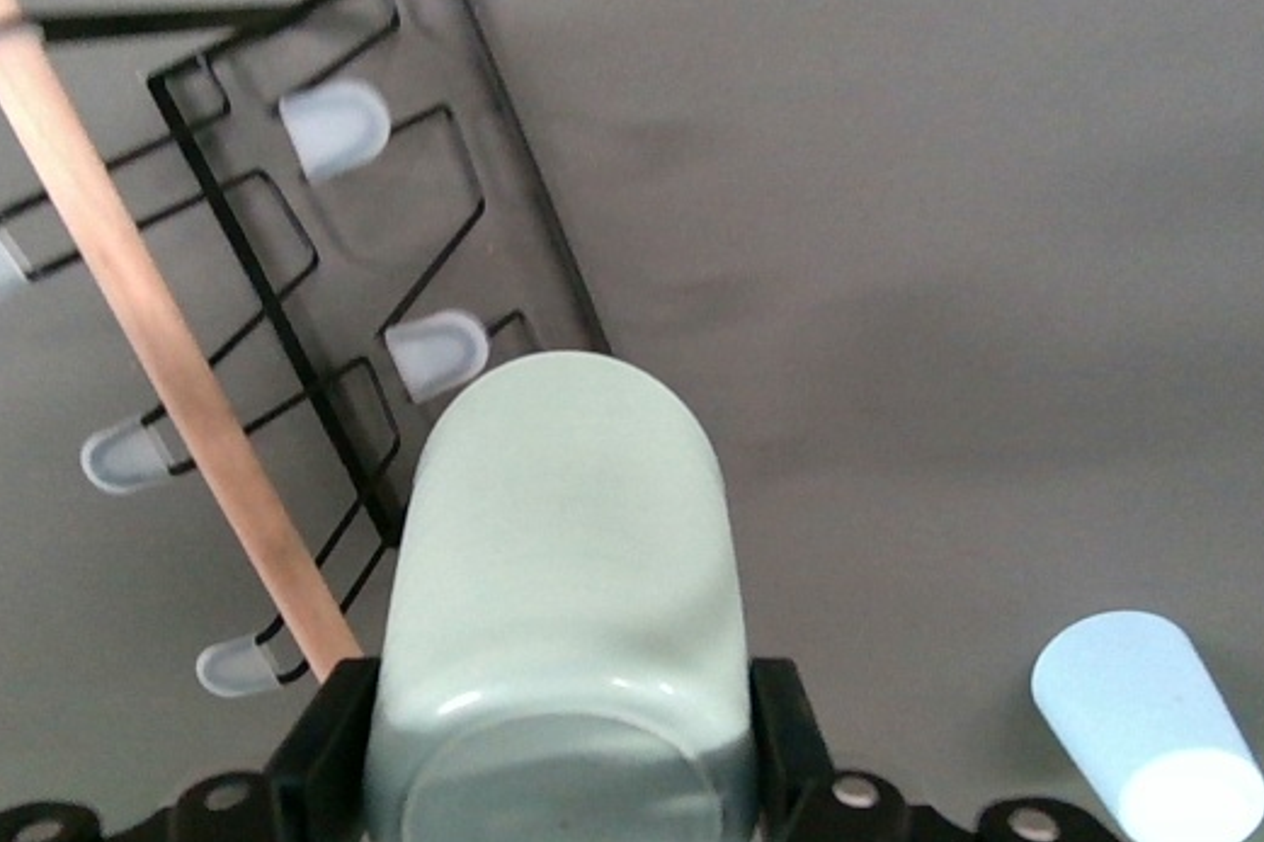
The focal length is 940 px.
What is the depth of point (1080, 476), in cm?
41.1
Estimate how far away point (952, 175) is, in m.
0.367
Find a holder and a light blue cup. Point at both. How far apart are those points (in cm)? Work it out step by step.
Holder: pixel (348, 294), depth ≈ 40.1 cm
Light blue cup: pixel (1148, 734), depth ≈ 37.6 cm
Gap in the image plane ≈ 37.6 cm
Depth gap = 40.1 − 37.6 = 2.5 cm
Total distance = √(gap in the image plane² + depth gap²) = √(37.6² + 2.5²) = 37.7 cm
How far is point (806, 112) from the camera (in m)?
0.362
